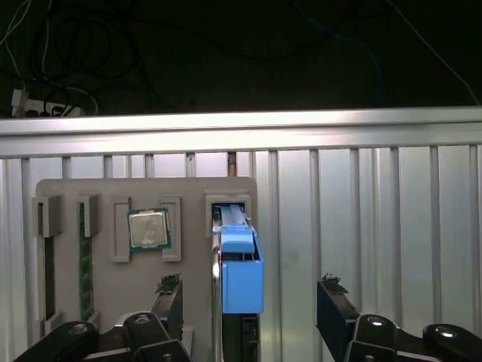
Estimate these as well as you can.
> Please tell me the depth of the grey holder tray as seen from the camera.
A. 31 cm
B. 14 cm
A
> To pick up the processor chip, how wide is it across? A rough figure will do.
4 cm
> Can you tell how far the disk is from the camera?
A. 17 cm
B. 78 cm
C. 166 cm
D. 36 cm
A
